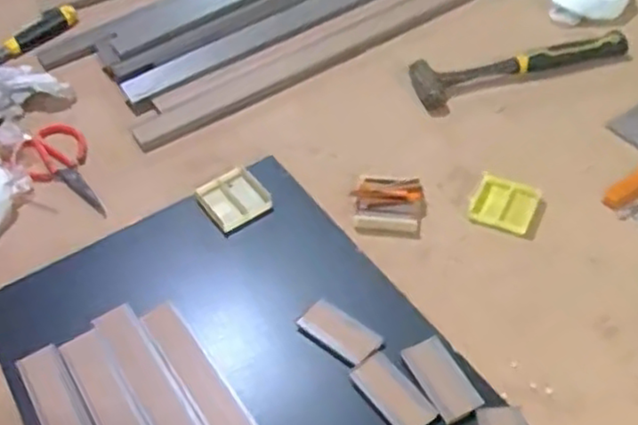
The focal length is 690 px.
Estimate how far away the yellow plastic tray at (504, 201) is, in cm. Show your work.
Edge pixels: (472, 195), (536, 215)
Physical size ≈ 7.2 cm
Size in the image = √((536 - 472)² + (215 - 195)²) = 67 px
Distance = focal length · physical size / size in the image = 690 · 7.2 / 67 = 74.1 cm
